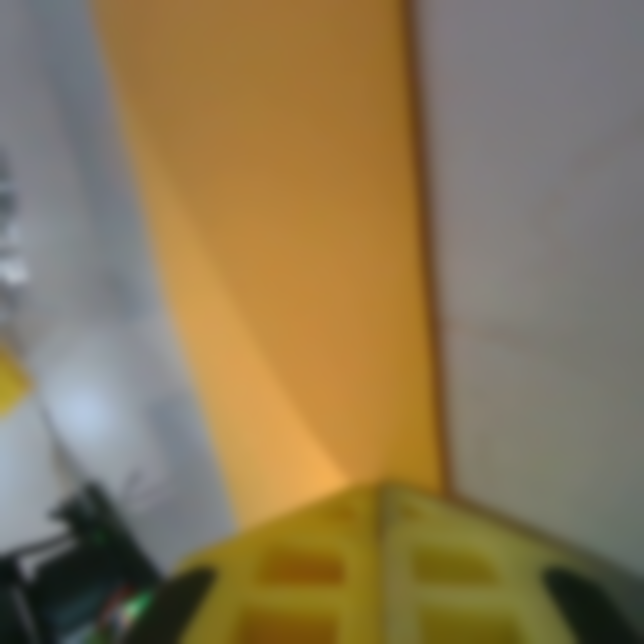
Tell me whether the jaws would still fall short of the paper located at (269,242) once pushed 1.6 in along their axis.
No.
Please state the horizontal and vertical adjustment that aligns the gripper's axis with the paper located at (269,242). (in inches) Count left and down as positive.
+0.8, -1.7
